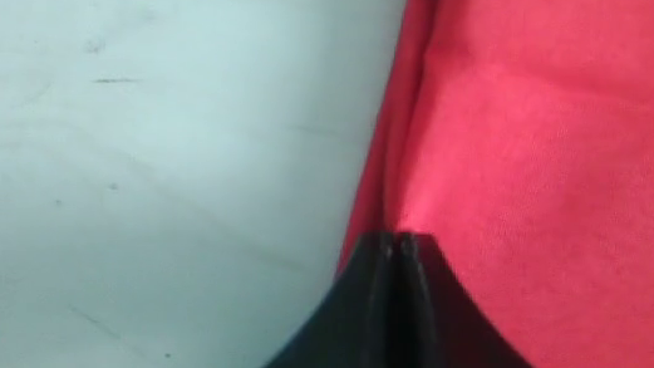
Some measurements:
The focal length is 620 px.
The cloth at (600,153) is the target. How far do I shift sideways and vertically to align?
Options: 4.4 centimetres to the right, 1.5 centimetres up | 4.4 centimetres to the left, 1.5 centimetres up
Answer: 4.4 centimetres to the right, 1.5 centimetres up
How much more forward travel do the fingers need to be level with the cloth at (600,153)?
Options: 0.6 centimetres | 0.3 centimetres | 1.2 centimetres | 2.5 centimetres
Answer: 2.5 centimetres
